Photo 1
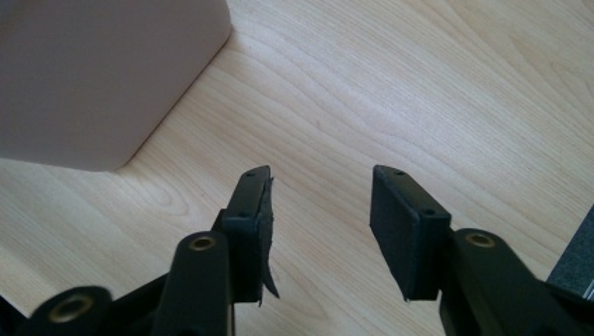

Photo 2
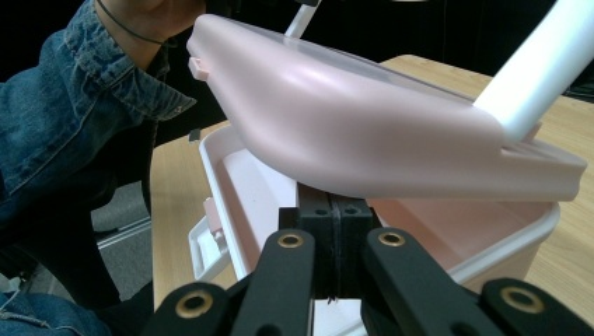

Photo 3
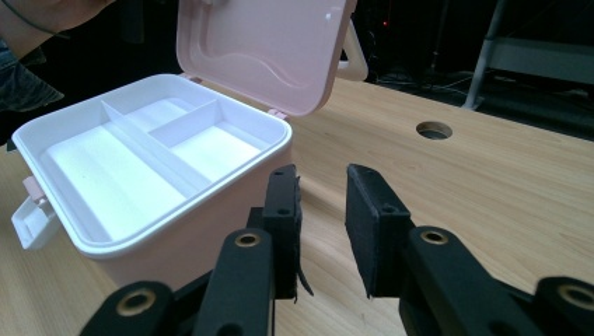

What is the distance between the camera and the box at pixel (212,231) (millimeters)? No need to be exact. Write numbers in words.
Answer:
two hundred two millimetres
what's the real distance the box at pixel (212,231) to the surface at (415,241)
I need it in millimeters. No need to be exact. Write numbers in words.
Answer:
one hundred sixty millimetres
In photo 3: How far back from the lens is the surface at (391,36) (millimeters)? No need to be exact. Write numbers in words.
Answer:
two thousand sixty-one millimetres
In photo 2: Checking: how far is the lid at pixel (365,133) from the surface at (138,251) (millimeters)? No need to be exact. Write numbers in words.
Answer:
one thousand five hundred two millimetres
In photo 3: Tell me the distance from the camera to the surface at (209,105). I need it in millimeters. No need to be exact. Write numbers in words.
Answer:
two hundred eighty-six millimetres
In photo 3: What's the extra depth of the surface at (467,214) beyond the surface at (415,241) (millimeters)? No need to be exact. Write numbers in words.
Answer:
two hundred fifty-three millimetres
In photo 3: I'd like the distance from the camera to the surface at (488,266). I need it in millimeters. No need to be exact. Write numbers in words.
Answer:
two hundred seventy-three millimetres
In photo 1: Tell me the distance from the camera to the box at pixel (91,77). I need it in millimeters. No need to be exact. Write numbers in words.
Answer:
one hundred thirty-nine millimetres
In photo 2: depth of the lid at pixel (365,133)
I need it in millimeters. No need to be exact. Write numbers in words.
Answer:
seventy-four millimetres
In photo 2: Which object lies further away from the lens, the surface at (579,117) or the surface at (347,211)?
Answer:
the surface at (579,117)
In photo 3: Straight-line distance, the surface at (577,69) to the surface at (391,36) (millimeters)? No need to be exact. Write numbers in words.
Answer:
one thousand fifty-nine millimetres
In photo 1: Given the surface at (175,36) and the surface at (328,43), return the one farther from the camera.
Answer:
the surface at (328,43)
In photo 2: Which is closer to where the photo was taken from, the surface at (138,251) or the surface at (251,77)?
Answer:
the surface at (251,77)
